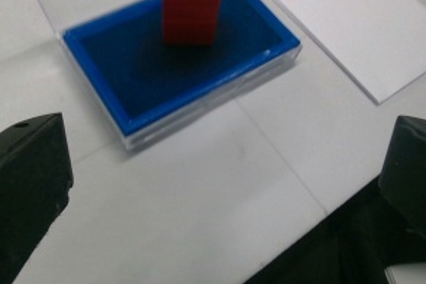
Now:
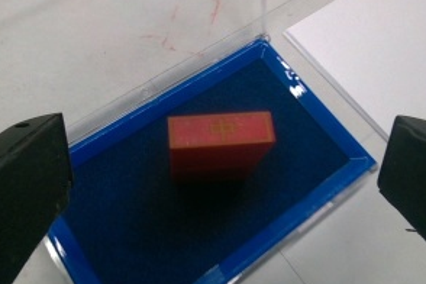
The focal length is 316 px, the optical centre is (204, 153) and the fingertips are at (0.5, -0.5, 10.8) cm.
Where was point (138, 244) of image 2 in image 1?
[138, 75]
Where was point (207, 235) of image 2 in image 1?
[184, 73]
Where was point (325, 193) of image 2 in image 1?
[264, 57]
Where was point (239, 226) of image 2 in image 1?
[205, 70]
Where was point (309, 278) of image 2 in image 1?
[253, 115]
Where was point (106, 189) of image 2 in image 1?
[119, 45]
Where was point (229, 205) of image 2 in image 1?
[199, 58]
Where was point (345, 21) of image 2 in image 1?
out of view
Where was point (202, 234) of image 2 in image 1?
[180, 72]
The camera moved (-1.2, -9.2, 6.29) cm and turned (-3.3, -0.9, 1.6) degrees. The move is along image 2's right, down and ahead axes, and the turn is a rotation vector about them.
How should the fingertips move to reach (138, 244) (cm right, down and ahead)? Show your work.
In image 1: (138, 75)
Lens distortion: small
With the camera's turn undone = (138, 75) rotated by (3.3, 0.9, -1.6) degrees = (140, 58)
Disparity in y = 58 - 244 = -186 px
Pixels from centre = 58 - 153 = -95 px
Depth = (focal length × move down - pixels from centre × move ahead) / disparity = (316 × (-9.2) - (-95) × 6.29) / (-186) = (-2907.2 - (-597.55)) / (-186) = -2309.65 / (-186) = 12.4 cm
Right of the camera = (x - centre x) × depth / focal length = (138 - 204) × 12.4 / 316 = -2.6 cm
Down from the camera = (y - centre y) × depth / focal length = (244 - 153) × 12.4 / 316 = 3.6 cm
Offset = (right, down, depth) - fingertips = (-2.6, 3.6, 12.4) - (0.5, -0.5, 10.8) = (-3.1, 4.1, 1.6) cm
Would closing now pinch that exact spot? no
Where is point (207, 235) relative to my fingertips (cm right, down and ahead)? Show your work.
In image 1: (184, 73)
Lens distortion: small
With the camera's turn undone = (184, 73) rotated by (3.3, 0.9, -1.6) degrees = (186, 54)
Disparity in y = 54 - 235 = -181 px
Pixels from centre = 54 - 153 = -99 px
Depth = (focal length × move down - pixels from centre × move ahead) / disparity = (316 × (-9.2) - (-99) × 6.29) / (-181) = (-2907.2 - (-622.71)) / (-181) = -2284.49 / (-181) = 12.6 cm
Right of the camera = (x - centre x) × depth / focal length = (207 - 204) × 12.6 / 316 = 0.1 cm
Down from the camera = (y - centre y) × depth / focal length = (235 - 153) × 12.6 / 316 = 3.3 cm
Offset = (right, down, depth) - fingertips = (0.1, 3.3, 12.6) - (0.5, -0.5, 10.8) = (-0.4, 3.8, 1.8) cm
Would closing now pinch that exact spot? no
